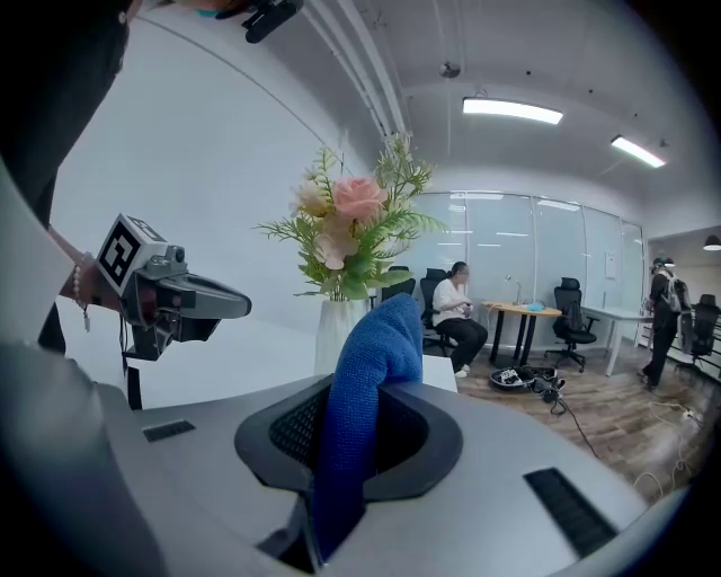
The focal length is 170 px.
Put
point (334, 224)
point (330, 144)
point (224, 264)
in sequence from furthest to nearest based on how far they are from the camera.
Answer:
point (330, 144) > point (224, 264) > point (334, 224)

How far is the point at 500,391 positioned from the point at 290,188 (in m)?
2.53

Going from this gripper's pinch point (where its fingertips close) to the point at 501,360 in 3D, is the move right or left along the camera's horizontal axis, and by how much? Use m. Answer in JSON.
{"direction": "right", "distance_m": 1.991}

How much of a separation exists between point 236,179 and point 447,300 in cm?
224.5

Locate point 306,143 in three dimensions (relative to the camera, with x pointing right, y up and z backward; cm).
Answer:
(-40.9, 119.1, -110.8)

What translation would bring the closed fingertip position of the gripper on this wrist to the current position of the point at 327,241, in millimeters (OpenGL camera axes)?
(-22, 99, -50)

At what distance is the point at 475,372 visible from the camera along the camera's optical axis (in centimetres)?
165.1

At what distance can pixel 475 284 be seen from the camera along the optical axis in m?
2.35

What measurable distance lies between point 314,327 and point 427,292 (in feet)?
5.52

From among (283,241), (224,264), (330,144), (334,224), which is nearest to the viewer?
(334,224)

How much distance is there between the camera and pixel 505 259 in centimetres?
214.0

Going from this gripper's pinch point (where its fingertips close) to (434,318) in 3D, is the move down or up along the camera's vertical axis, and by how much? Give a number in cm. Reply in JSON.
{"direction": "down", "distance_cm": 30.3}

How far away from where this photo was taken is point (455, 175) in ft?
7.53

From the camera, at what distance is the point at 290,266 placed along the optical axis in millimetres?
1116

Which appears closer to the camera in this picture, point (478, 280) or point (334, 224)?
point (334, 224)

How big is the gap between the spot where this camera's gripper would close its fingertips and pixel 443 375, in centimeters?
41.0

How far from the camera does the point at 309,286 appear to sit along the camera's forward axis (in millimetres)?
1303

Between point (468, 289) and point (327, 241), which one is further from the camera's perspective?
point (468, 289)

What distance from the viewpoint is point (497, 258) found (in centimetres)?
219.2

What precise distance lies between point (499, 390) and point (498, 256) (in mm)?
1942

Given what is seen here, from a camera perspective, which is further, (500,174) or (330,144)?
(500,174)

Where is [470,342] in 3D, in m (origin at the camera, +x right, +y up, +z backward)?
(1.211, -0.556, -1.598)

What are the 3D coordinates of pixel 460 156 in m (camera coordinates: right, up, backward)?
(1.742, 2.276, -2.196)

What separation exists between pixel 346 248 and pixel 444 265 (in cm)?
277.9

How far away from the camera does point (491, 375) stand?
55.04 inches

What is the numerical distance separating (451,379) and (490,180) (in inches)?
129.09

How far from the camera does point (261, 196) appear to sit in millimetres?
857
